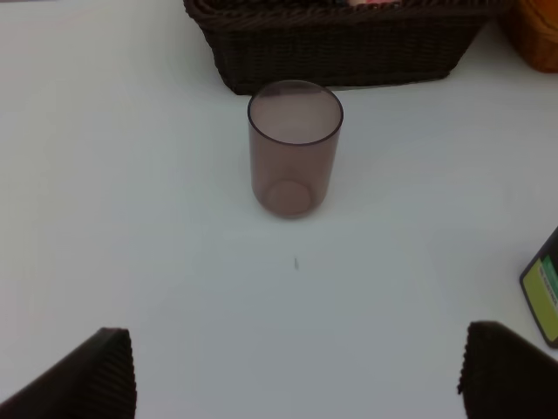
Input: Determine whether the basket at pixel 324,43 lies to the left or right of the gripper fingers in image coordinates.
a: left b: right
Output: b: right
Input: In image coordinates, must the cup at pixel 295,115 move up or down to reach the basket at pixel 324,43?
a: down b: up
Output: b: up
